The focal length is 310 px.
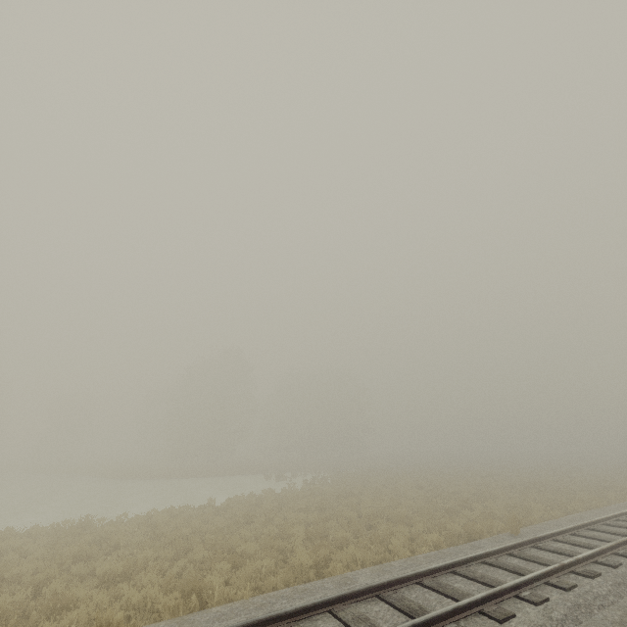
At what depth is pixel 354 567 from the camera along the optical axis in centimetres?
884

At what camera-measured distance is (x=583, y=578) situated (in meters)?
7.48

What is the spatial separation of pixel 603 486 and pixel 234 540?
25.4 metres

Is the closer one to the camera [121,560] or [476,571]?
[476,571]

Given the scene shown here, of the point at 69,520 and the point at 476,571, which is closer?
the point at 476,571

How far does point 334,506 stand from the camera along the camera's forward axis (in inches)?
699

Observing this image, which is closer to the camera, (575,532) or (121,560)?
(121,560)

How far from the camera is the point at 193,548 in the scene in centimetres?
1116

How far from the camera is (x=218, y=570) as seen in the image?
353 inches

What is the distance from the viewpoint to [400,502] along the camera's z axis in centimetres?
1856

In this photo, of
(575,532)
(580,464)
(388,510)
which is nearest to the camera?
(575,532)

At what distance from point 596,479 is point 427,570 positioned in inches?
1039

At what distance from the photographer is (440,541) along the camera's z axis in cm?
1066

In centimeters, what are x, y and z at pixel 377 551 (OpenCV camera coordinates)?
(220, 815, 1076)

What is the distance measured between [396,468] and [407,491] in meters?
18.0

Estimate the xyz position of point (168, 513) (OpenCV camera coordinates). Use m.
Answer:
(-7.24, 10.04, 15.71)

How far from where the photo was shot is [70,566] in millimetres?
10031

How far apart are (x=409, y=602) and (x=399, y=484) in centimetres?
1839

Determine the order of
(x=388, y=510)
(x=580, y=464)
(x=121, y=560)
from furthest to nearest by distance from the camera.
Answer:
(x=580, y=464)
(x=388, y=510)
(x=121, y=560)
